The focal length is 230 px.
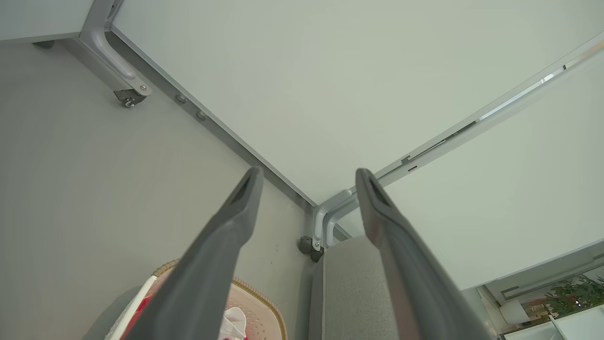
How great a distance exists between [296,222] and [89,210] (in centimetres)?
64.9

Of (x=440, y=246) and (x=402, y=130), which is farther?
(x=440, y=246)

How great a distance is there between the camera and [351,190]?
92.5 cm

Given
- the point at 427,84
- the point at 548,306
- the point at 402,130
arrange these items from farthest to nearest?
the point at 548,306 > the point at 402,130 > the point at 427,84

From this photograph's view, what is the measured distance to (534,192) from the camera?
870mm

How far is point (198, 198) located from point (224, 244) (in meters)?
0.646

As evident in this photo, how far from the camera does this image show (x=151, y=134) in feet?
2.137

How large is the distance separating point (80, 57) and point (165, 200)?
1.528 ft

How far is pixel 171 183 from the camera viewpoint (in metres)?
0.618

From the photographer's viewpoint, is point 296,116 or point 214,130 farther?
point 214,130

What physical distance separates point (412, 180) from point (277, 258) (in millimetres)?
572

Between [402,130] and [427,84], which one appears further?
[402,130]

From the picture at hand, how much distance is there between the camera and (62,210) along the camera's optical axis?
41.3 centimetres

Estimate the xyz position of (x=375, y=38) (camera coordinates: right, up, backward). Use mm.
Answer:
(202, 340, -630)

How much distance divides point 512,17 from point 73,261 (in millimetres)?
1121

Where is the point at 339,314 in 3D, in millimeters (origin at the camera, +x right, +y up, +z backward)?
(96, -382, -576)

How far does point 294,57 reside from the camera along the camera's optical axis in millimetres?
671

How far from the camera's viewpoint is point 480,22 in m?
0.588

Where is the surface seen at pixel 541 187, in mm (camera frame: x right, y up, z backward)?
(924, -95, -854)

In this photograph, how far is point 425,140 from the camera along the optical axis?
791 millimetres

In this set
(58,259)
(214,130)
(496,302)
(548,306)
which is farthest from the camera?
(496,302)

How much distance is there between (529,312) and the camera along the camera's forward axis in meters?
3.636

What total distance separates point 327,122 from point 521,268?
126.6 cm
